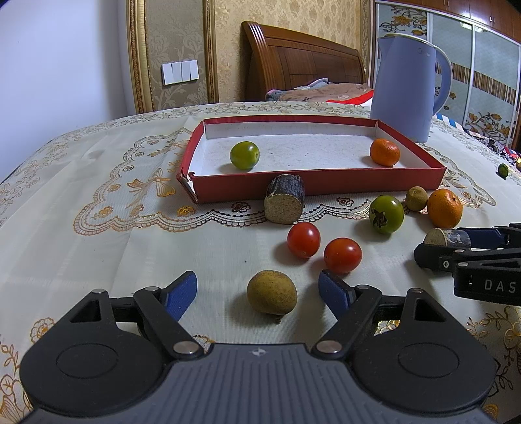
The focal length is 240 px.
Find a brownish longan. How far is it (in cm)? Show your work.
Position in the image: (271, 293)
Endpoints: (247, 287), (297, 297)
Size in the image = sqrt((297 - 247)^2 + (297 - 287)^2) = 51 px
True size: about 3.0 cm
Distance = focal length * true size / size in the image = 240 * 3.0 / 51 = 14.1 cm
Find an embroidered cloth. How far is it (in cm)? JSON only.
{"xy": [98, 248], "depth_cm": 18.6}
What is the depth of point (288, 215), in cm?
20.8
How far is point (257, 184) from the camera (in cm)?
22.4
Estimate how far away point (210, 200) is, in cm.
23.2
